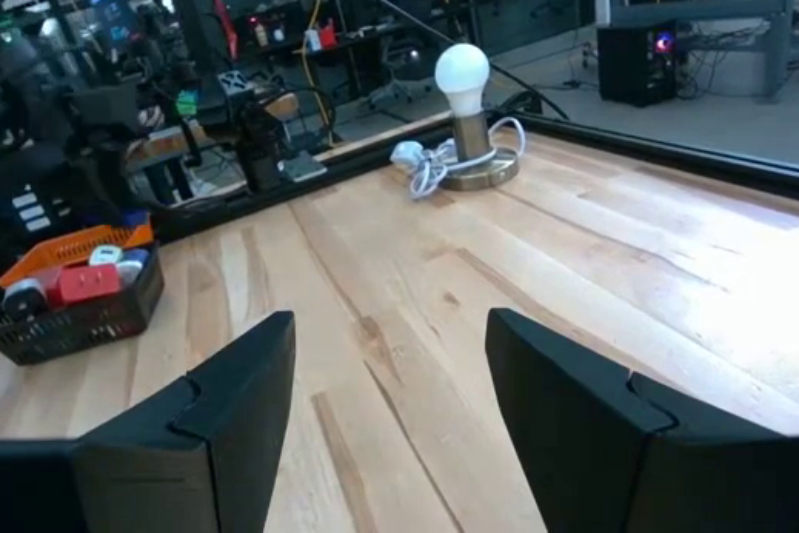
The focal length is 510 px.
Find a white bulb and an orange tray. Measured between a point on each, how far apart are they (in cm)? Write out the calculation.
White bulb: at (461, 65), depth: about 57.3 cm
Orange tray: at (65, 250), depth: about 61.4 cm
Difference in the image plane: about 52.1 cm
Depth difference = 61.4 - 57.3 = 4.1 cm
Straight-line distance = sqrt(difference in the image plane^2 + depth difference^2) = sqrt(52.1^2 + 4.1^2) = 52.3 cm
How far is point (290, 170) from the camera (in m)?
0.74
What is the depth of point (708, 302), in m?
0.32
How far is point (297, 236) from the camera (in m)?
0.59
